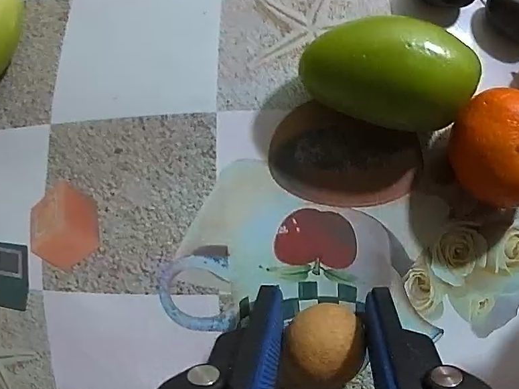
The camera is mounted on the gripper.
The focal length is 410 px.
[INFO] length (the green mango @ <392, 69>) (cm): 5.1
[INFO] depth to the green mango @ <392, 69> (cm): 11.4
